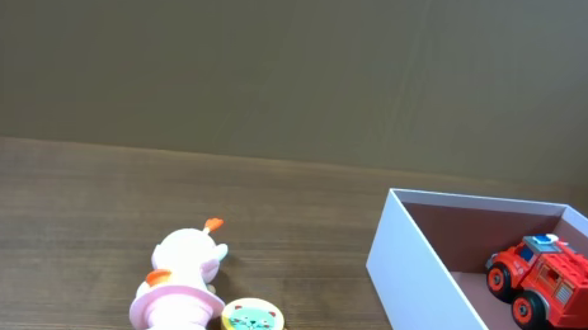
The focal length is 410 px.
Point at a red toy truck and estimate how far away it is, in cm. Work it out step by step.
Position in the image: (560, 291)
Edge pixels: (523, 328), (573, 251)
Span in pixels = √((573 - 523)² + (328 - 251)²) = 92 px
Physical span ≈ 8.0 cm
Depth = focal length · physical span / span in pixels = 410 · 8.0 / 92 = 35.7 cm
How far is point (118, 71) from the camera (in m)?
0.550
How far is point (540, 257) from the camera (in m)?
0.363
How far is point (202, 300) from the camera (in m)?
0.292
